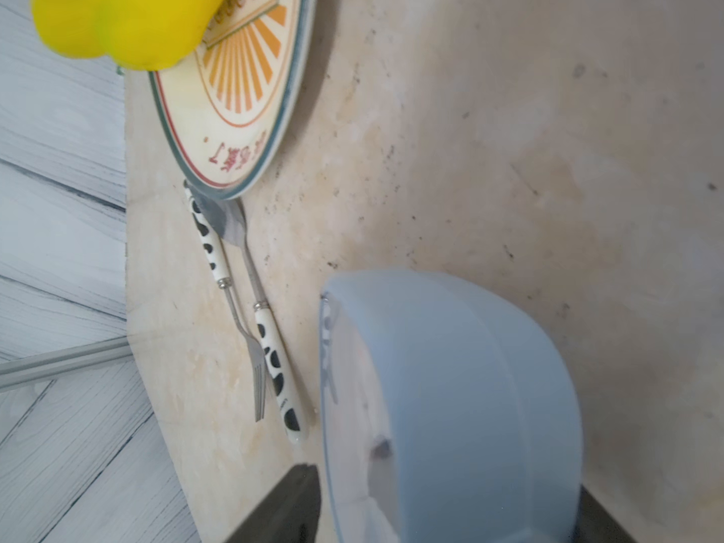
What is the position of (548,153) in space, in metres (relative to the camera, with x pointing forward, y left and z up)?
(0.083, -0.049, 0.029)

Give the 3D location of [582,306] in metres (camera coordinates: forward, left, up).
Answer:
(0.080, -0.058, -0.009)

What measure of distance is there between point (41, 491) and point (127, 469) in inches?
3.73

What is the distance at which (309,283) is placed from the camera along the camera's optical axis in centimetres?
17.8

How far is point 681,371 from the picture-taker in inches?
2.60

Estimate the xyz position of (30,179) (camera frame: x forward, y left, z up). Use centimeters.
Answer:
(43.3, 35.2, 9.3)

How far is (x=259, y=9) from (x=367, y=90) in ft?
0.246

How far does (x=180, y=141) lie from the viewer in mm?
235

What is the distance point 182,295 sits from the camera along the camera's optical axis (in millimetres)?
337

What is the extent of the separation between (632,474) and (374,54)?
145 millimetres

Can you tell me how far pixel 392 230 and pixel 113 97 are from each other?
1.397ft

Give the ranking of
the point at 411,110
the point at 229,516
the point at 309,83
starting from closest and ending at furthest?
the point at 411,110
the point at 309,83
the point at 229,516

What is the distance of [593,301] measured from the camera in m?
0.078

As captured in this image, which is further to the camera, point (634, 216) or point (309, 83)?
point (309, 83)

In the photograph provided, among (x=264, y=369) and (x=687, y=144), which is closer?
(x=687, y=144)

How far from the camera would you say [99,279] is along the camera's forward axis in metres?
0.541

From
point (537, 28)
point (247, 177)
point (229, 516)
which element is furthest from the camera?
point (229, 516)

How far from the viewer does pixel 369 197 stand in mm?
136

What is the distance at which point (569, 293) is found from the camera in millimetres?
83

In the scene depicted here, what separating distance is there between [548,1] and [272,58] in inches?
4.62

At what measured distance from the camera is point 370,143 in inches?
5.18

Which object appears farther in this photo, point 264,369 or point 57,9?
point 264,369
